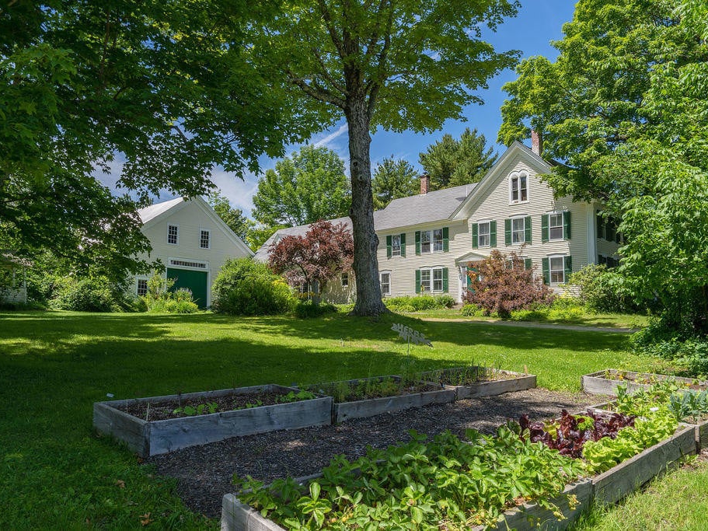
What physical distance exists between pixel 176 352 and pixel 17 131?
19.5 feet

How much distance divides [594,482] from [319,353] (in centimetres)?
723

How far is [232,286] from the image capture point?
2304 centimetres

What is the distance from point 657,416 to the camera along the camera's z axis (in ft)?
14.1

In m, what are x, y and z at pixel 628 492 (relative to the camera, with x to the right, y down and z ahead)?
(1.91, 1.58, 3.47)

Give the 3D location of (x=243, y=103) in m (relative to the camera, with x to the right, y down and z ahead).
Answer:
(-1.79, -2.62, 8.08)

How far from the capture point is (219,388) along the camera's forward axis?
6.56m

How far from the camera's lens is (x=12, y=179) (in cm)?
1116

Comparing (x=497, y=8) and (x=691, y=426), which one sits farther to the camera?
(x=497, y=8)

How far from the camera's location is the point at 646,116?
64.8 ft

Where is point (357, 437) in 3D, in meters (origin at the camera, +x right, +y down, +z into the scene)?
(0.03, 1.64, 4.75)

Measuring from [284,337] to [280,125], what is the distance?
6.14m

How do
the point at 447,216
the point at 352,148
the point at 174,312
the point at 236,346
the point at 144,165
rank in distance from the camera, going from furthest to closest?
1. the point at 447,216
2. the point at 174,312
3. the point at 352,148
4. the point at 236,346
5. the point at 144,165

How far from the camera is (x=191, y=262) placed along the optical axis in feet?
96.4

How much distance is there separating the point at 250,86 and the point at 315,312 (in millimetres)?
12001

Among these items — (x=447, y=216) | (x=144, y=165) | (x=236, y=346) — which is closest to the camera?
(x=144, y=165)

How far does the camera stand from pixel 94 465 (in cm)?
384

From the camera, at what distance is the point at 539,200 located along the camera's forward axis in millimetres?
25133

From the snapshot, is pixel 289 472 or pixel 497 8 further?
pixel 497 8

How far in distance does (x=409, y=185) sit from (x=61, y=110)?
4368cm

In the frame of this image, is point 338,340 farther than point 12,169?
Yes

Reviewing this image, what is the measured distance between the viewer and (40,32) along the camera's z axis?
665cm

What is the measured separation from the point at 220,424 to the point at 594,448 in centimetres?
307
